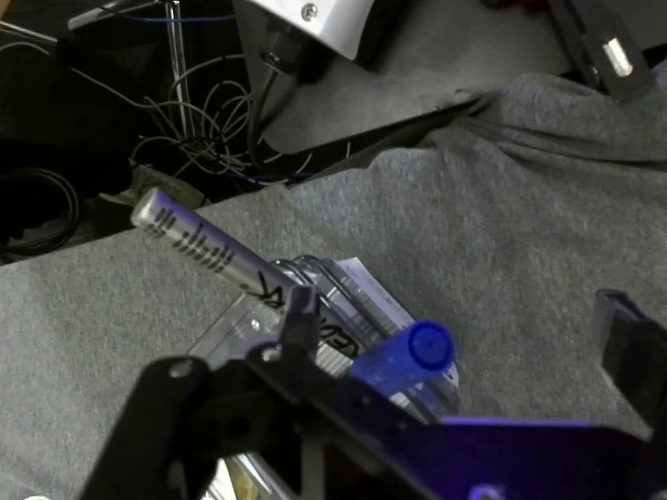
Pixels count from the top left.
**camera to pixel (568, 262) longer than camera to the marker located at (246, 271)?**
yes

